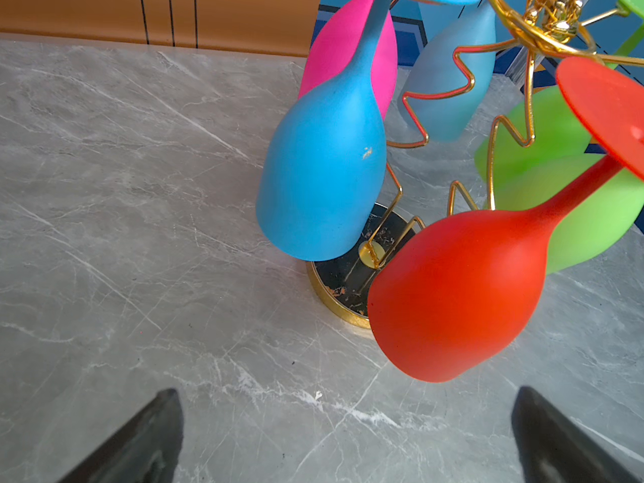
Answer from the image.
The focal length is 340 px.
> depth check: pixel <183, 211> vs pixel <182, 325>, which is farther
Pixel <183, 211> is further away.
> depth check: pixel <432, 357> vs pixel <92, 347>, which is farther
Pixel <92, 347> is further away.
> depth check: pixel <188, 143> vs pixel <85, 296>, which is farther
Pixel <188, 143> is further away.
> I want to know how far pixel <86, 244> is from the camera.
14.0 inches from the camera.
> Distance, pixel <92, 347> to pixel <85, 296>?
Estimated: 1.8 inches.
